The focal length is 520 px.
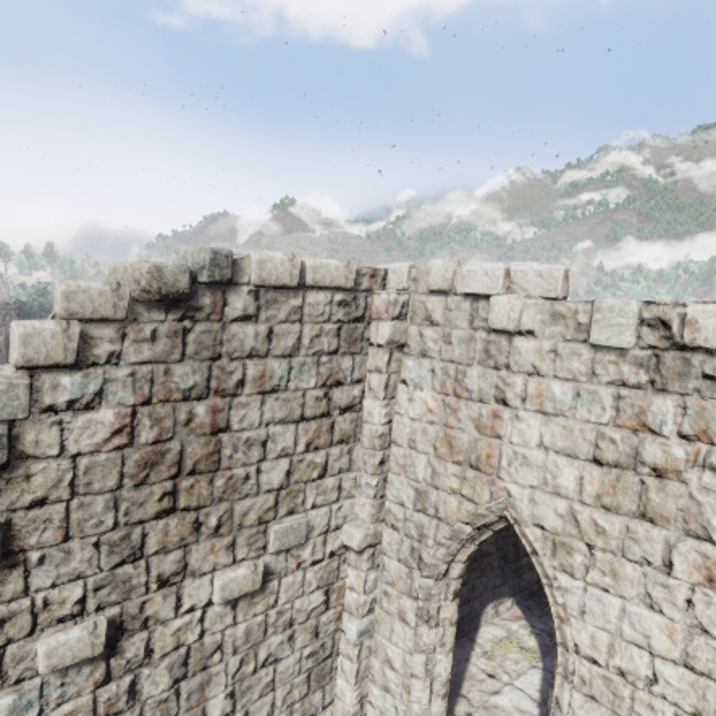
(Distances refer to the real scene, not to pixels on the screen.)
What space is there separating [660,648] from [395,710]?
4273 mm

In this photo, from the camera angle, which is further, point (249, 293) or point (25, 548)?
point (249, 293)

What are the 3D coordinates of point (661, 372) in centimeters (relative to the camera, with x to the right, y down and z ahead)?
(284, 15, 458)

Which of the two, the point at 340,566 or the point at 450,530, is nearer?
the point at 450,530

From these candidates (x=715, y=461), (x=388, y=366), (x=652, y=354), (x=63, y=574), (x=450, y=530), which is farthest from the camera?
(x=388, y=366)

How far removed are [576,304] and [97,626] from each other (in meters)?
5.80

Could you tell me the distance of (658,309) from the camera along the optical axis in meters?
4.60

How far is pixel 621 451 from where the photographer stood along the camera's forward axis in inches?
190

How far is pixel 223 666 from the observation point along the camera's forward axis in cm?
635

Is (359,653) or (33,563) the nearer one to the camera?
(33,563)

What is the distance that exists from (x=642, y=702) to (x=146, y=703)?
526cm

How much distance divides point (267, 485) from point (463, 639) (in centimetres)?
616

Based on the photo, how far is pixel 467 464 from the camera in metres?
6.21

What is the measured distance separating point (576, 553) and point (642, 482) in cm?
110

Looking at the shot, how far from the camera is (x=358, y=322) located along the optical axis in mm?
6996

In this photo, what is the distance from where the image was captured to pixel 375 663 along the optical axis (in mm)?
7491

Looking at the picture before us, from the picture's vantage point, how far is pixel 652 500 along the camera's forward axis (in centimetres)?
458

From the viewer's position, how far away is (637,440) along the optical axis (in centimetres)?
472

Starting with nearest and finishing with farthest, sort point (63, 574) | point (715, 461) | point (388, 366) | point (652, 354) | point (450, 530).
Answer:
point (715, 461)
point (652, 354)
point (63, 574)
point (450, 530)
point (388, 366)

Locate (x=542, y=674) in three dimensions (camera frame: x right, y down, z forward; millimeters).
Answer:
(3378, 5801, 8838)

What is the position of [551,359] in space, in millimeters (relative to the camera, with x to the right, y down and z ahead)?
(2101, 33, 5400)

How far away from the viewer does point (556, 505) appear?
17.4 ft

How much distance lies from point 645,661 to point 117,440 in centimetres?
561
